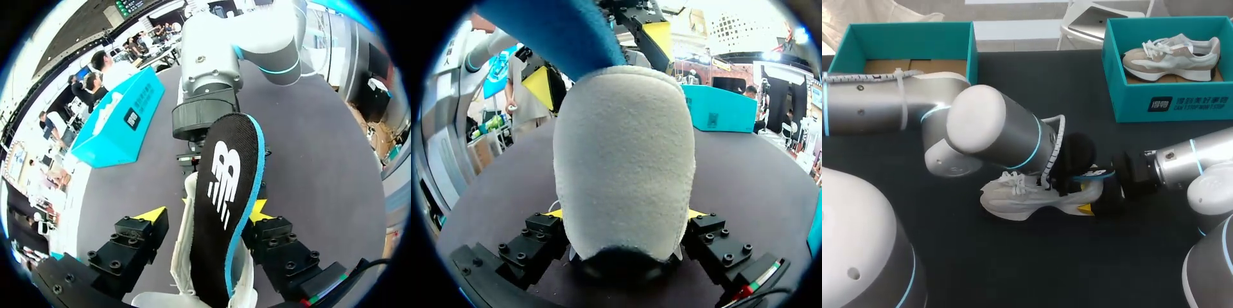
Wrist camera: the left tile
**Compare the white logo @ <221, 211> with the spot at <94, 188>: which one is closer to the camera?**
white logo @ <221, 211>

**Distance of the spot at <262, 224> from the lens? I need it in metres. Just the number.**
0.073

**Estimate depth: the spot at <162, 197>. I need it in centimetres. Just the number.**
26.5

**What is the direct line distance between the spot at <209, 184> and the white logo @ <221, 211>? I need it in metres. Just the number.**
0.024

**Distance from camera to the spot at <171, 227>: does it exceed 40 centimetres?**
No

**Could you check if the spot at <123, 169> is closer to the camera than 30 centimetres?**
No

